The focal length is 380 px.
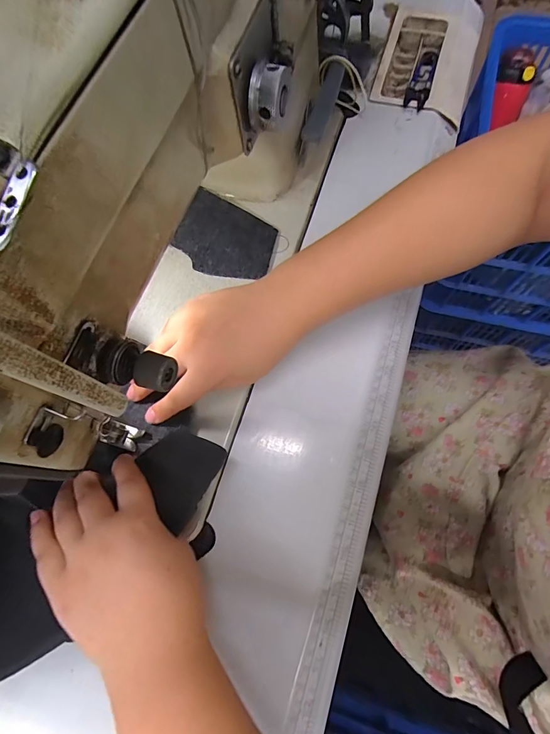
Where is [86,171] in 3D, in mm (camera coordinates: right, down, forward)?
(-72, -75, 145)

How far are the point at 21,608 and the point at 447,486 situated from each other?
1.297ft

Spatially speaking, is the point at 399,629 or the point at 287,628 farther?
the point at 399,629

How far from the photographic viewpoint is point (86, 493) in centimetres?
26.1

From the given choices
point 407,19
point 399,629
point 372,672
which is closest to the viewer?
point 399,629

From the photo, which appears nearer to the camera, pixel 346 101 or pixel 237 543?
pixel 237 543

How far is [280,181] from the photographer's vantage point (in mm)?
373

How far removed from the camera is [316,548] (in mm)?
284

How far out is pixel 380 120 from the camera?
40.7 centimetres

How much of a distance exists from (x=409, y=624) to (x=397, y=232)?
389 mm

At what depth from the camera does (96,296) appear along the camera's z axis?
183mm

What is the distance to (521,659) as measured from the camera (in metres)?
0.328

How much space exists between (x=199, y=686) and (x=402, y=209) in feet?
1.034

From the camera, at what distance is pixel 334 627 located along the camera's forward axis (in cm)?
28.1

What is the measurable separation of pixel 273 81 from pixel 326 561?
1.055ft

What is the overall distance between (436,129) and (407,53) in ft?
0.424

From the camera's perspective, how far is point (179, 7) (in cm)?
16.7

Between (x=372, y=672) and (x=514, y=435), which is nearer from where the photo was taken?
(x=514, y=435)

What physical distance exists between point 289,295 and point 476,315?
0.653 metres

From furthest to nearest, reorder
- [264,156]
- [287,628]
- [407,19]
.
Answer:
[407,19] → [264,156] → [287,628]

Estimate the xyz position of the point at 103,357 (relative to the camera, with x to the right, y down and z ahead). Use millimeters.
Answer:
(-89, -5, 196)

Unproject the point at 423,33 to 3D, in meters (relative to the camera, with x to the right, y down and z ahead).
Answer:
(0.176, -0.394, 0.448)

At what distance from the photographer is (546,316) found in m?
0.750
